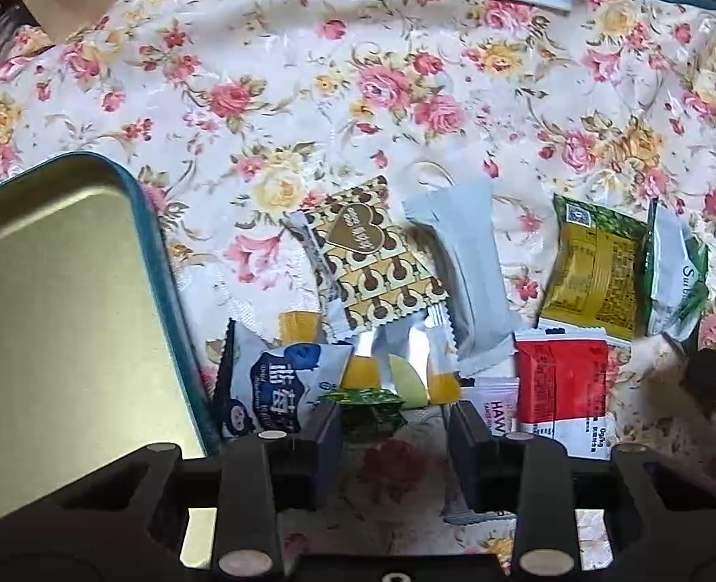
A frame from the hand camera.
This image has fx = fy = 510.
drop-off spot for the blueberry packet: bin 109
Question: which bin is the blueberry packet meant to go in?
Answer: it should go in bin 109.

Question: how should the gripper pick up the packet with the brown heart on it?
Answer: gently, by the edges, without crushing it

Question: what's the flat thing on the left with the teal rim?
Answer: it looks like a gold-coloured tray with rounded corners.

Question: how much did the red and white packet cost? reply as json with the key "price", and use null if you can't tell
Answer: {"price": null}

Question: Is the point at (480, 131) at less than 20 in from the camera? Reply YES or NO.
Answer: YES

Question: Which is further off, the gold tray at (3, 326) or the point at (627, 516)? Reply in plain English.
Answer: The gold tray at (3, 326) is the more distant one.

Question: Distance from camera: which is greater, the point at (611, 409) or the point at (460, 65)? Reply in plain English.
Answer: The farther one is the point at (460, 65).

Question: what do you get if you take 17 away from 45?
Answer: 45 minus 17 is 28.

